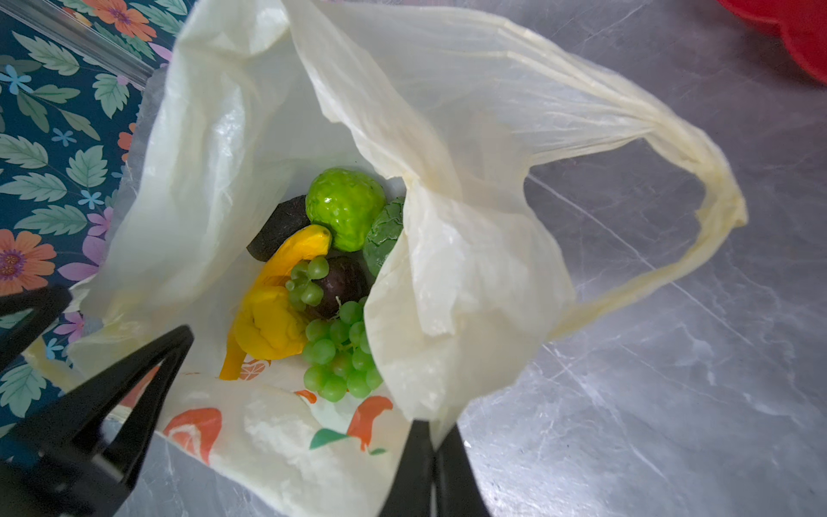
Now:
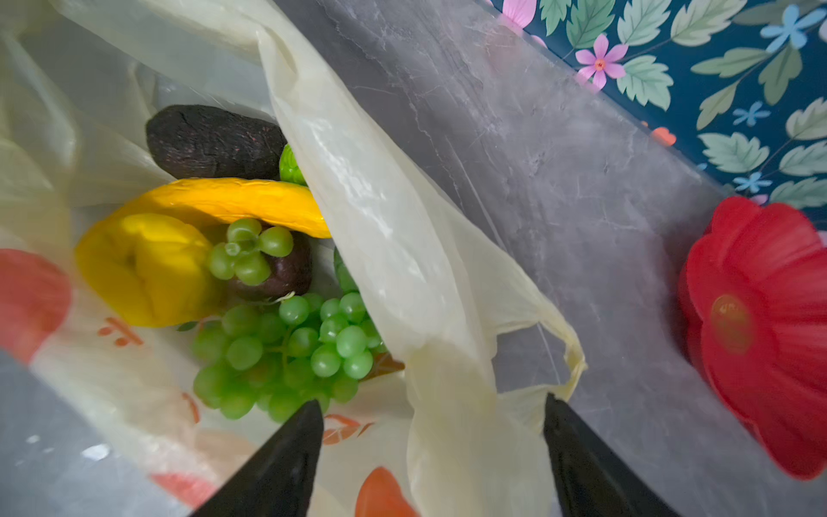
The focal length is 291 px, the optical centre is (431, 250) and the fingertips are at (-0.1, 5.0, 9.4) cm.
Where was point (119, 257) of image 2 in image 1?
[247, 321]
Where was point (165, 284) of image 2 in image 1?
[270, 327]
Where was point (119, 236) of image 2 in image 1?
[245, 309]
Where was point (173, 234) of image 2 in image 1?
[267, 295]
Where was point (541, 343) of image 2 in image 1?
[574, 211]
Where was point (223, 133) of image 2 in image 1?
[284, 216]
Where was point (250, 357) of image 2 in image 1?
[323, 353]
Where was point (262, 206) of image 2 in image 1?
[302, 251]
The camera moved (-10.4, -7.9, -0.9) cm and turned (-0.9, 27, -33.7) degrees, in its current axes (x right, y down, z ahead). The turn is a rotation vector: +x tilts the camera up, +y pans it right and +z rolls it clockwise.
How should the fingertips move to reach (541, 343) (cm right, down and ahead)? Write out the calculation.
Match in image 1: (574, 211)
Lens distortion: small
With the camera's turn undone = (574, 211) rotated by (0.9, -27, 33.7) degrees = (433, 251)
Disparity in x = 433 - 541 = -108 px
Pixels from centre = 433 - 431 = 2 px
Depth = (focal length * move right - pixels from centre * move ahead) / disparity = (291 * (-10.4) - 2 * (-0.9)) / (-108) = (-3026.4 - (-1.8)) / (-108) = -3024.6 / (-108) = 28.0 cm
Right of the camera: about 10.5 cm
Down from the camera: about 8.4 cm
From the fingertips = (right, down, depth) - fingertips = (10.5, 8.4, 28.0) - (-0.1, 5.0, 9.4) = (10.6, 3.4, 18.6) cm
Would the fingertips close on that exact spot? no
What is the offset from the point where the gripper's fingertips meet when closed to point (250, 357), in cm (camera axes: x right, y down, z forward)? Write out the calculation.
Match in image 1: (323, 353)
Lens distortion: small
With the camera's turn undone = (323, 353) rotated by (0.9, -27, 33.7) degrees = (59, 230)
Disparity in x = 59 - 250 = -191 px
Pixels from centre = 59 - 431 = -372 px
Depth = (focal length * move right - pixels from centre * move ahead) / disparity = (291 * (-10.4) - (-372) * (-0.9)) / (-191) = (-3026.4 - 334.8) / (-191) = -3361.2 / (-191) = 17.6 cm
Right of the camera: about -11.1 cm
Down from the camera: about 6.1 cm
From the fingertips = (right, down, depth) - fingertips = (-11.1, 6.1, 17.6) - (-0.1, 5.0, 9.4) = (-11.0, 1.1, 8.2) cm
Would the fingertips close on that exact spot? no
